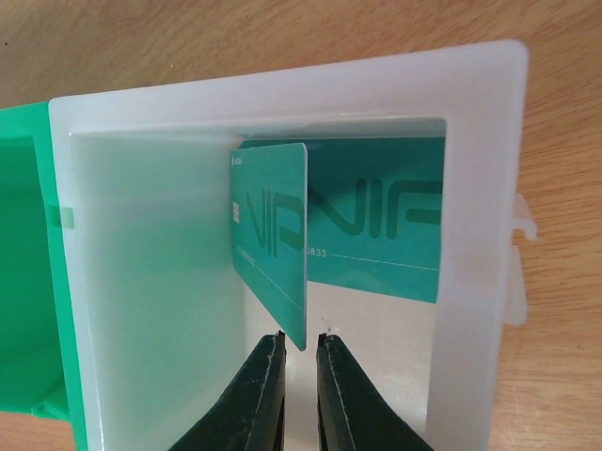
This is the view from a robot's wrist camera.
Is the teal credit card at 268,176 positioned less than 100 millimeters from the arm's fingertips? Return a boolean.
true
